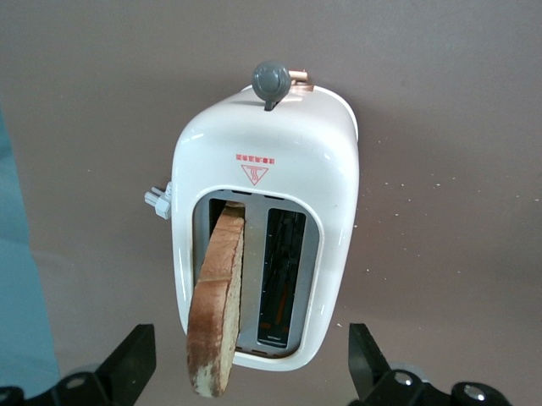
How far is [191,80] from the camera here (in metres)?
0.347

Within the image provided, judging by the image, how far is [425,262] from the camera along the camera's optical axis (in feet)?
1.280

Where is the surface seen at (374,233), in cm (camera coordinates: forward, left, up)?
(38.5, -11.8, -3.1)

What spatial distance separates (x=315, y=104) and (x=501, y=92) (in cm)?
19.1

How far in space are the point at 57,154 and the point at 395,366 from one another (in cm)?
54.6

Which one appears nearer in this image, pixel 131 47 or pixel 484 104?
pixel 484 104

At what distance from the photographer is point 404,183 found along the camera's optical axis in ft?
1.162

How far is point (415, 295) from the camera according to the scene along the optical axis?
412 mm

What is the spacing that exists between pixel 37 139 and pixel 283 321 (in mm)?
387

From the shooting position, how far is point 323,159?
19.3 centimetres

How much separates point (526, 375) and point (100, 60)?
0.656 m

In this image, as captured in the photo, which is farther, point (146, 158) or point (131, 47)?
point (146, 158)

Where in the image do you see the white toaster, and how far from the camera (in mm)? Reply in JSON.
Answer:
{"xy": [264, 163], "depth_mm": 200}

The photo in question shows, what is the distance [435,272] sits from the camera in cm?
39.3

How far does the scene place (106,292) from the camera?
0.512 meters

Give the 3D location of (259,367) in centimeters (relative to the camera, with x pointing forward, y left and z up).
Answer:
(28.0, 1.2, -13.8)

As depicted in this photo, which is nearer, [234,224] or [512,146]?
[234,224]

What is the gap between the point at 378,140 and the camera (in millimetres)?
340
